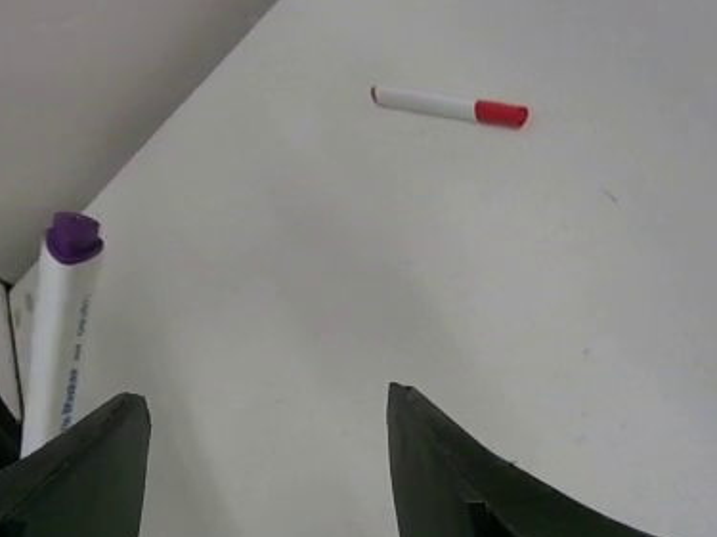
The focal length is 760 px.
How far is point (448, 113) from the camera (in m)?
0.46
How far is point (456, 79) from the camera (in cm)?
47.1
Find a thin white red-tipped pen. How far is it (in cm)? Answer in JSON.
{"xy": [436, 106], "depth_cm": 46.3}
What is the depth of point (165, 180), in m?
0.64
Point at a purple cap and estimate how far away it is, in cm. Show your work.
Location: (71, 239)
Edge pixels: (46, 238), (100, 238)
Size in pixels = 100 − 46 = 54 px
Actual size ≈ 1.1 cm
Depth = focal length × actual size / size in pixels = 760 × 1.1 / 54 = 15.5 cm
